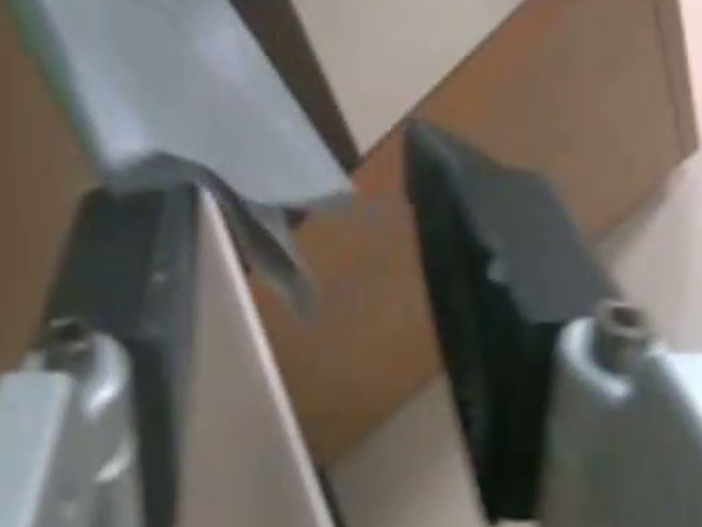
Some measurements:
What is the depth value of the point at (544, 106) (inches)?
17
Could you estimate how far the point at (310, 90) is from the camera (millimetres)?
414
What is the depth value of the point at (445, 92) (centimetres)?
38
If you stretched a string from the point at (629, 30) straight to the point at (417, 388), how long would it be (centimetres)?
34
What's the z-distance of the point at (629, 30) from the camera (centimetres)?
42
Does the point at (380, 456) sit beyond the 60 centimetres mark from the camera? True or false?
true
